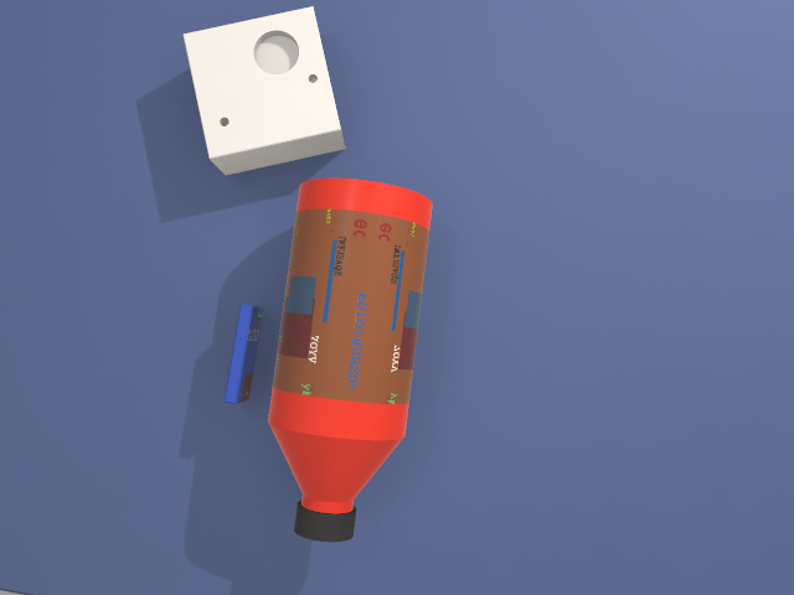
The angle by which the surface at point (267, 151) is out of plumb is 1°.
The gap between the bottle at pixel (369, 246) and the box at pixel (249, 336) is 0.7 inches.
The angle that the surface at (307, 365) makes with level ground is 26°.
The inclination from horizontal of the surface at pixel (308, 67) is 1°.
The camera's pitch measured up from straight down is 4°.
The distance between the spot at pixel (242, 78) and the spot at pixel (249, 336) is 5.4 inches.
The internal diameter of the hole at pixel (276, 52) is 1.0 inches.
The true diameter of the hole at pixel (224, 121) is 0.2 inches.
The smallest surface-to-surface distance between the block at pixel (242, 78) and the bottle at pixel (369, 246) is 1.1 inches.
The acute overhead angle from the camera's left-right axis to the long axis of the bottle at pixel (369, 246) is 83°.
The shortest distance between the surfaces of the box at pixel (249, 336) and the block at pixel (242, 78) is 3.1 inches.
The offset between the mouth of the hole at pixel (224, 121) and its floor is 0.4 inches.
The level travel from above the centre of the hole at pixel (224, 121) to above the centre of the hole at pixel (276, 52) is 1.8 inches.
